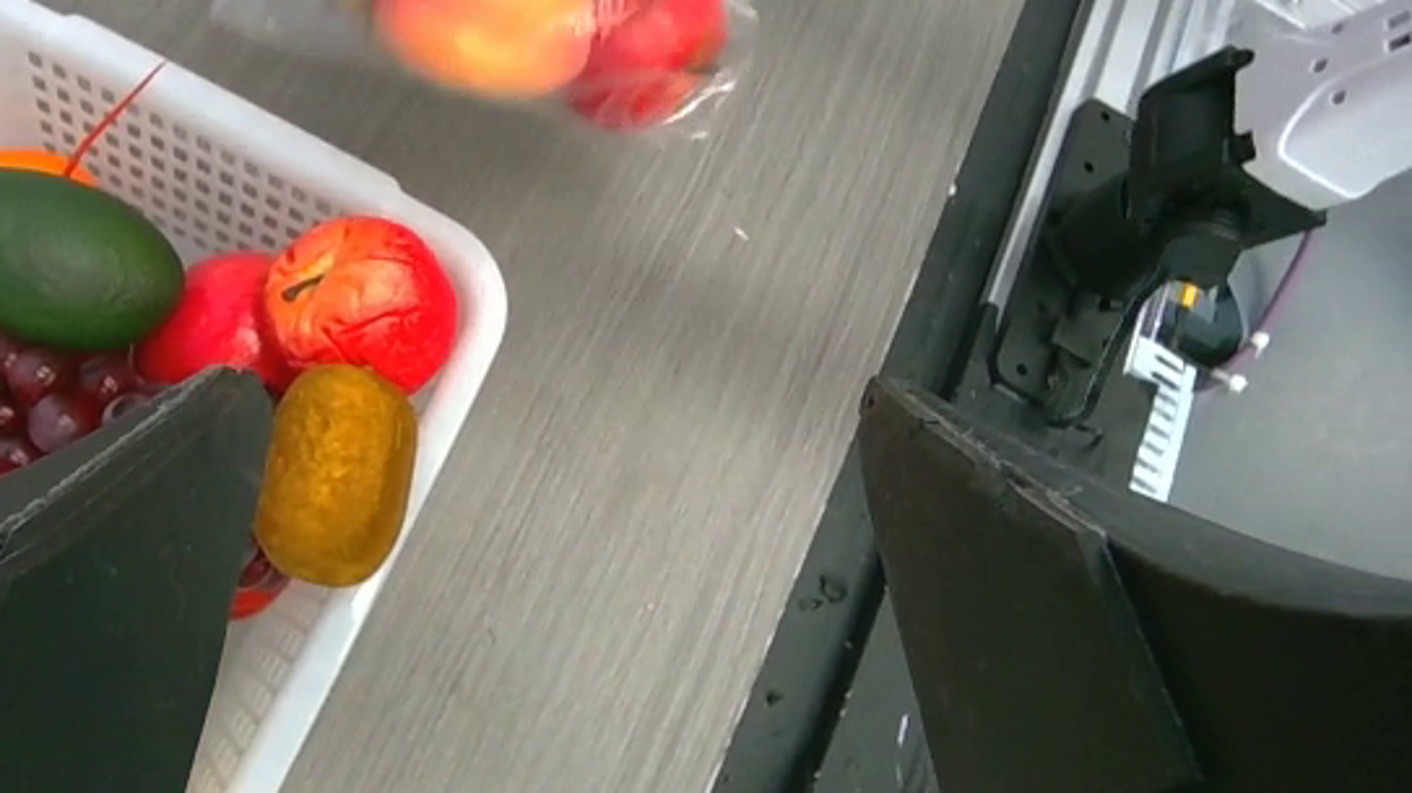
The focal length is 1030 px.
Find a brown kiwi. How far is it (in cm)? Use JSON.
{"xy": [336, 469], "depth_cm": 30.2}
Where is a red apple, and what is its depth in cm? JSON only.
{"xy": [365, 302], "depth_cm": 34.3}
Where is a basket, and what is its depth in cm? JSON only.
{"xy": [456, 266], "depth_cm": 38.5}
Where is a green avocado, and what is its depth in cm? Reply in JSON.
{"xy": [27, 256], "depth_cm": 33.4}
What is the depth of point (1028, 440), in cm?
52.8
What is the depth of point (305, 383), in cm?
31.7
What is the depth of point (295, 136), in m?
0.387
